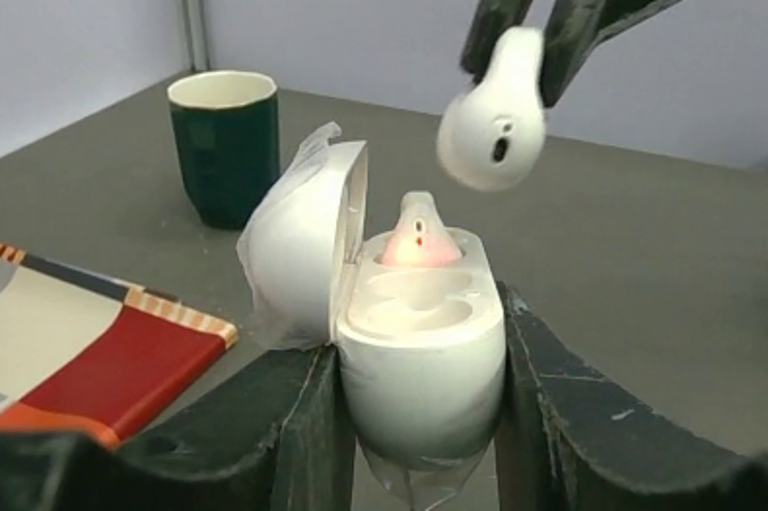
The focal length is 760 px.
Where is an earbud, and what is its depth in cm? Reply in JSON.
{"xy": [490, 138], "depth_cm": 10.2}
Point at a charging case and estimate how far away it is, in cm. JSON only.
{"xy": [417, 333], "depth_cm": 10.1}
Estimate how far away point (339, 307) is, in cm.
10.8
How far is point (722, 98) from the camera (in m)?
0.788
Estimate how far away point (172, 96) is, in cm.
57.9
